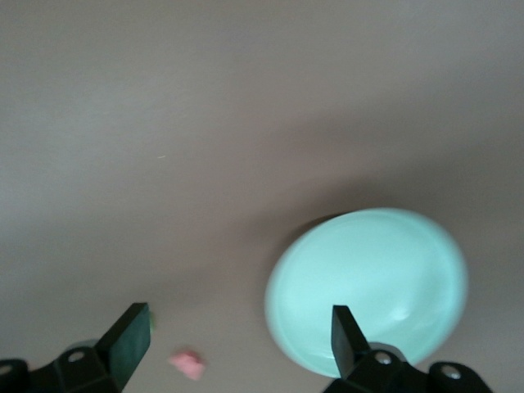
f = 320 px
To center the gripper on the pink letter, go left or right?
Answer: left
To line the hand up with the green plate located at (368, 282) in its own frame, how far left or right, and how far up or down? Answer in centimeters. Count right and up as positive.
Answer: (12.4, -5.1)
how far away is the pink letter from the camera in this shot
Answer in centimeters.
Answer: 36.2
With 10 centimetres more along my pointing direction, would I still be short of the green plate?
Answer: Yes.
